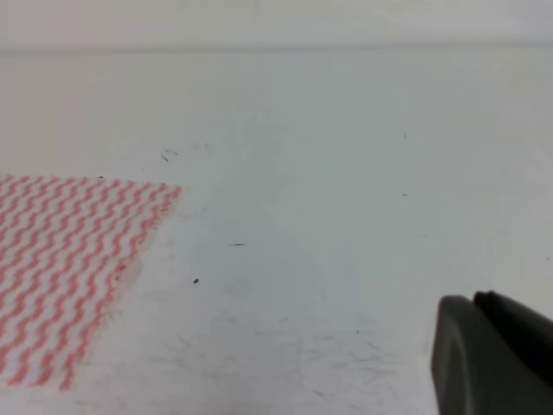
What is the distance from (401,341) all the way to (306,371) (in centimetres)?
6.7

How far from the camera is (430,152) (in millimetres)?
531

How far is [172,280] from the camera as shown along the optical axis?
39.9 centimetres

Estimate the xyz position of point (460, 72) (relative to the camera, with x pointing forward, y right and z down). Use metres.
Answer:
(0.686, 0.251, -0.196)

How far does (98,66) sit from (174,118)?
8.82 inches

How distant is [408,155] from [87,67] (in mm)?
486

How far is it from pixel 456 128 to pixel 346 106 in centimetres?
12.8

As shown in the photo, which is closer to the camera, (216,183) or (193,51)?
(216,183)

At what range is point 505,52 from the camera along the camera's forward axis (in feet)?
2.411

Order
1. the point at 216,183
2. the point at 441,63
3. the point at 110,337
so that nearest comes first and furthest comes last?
1. the point at 110,337
2. the point at 216,183
3. the point at 441,63

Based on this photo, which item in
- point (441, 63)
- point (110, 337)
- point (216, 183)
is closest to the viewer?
point (110, 337)

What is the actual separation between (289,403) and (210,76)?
515 millimetres

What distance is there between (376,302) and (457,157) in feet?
0.719

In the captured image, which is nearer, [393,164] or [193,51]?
[393,164]

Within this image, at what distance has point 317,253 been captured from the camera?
417 millimetres

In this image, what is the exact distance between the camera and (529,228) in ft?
1.410

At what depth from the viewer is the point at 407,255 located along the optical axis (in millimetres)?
410

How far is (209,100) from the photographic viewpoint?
2.148 feet

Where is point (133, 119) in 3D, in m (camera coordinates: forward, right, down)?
(0.622, -0.158, -0.122)

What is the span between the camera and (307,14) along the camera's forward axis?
2.532 ft

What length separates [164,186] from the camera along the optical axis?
503 millimetres

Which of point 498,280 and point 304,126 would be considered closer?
point 498,280

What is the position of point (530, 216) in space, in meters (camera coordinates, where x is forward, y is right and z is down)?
(0.441, 0.219, -0.006)
